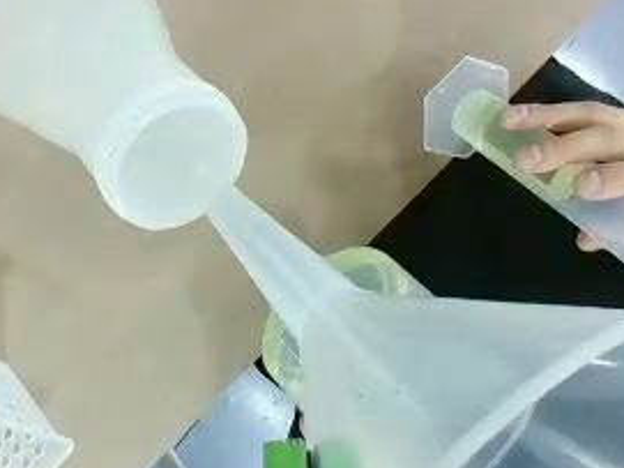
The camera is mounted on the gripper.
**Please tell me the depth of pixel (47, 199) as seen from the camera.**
43.0 cm or so.

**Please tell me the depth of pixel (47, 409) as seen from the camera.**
52.1 cm or so.

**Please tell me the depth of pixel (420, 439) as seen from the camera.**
12.2 cm or so.

